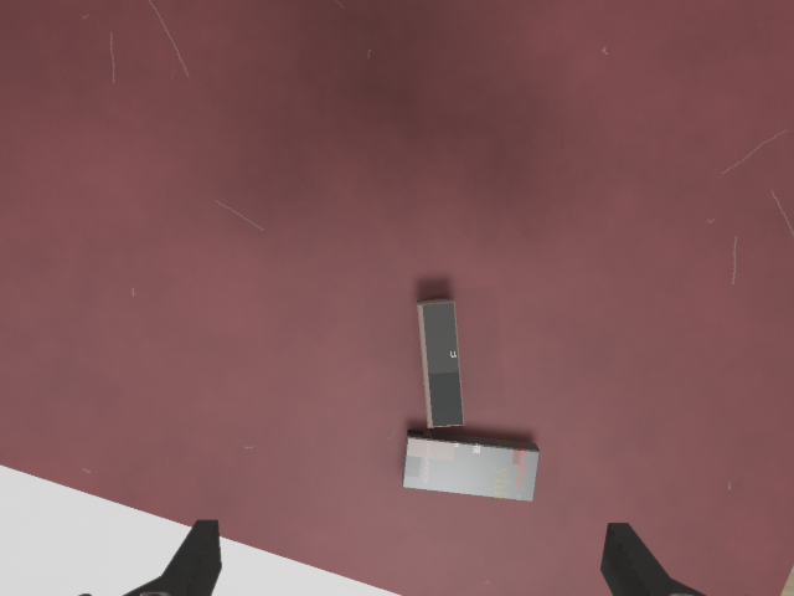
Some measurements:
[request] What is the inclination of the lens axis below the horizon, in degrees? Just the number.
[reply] 84
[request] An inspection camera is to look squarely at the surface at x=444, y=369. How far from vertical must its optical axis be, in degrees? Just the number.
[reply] 0
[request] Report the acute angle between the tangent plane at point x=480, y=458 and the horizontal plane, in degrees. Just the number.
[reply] 0
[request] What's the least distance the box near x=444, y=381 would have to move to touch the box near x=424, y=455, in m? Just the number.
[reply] 0.009
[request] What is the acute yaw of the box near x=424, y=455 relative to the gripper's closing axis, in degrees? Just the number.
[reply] 5
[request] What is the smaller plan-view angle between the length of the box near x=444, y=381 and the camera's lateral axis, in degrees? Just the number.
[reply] 85
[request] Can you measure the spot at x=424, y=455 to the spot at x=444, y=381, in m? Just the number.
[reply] 0.047
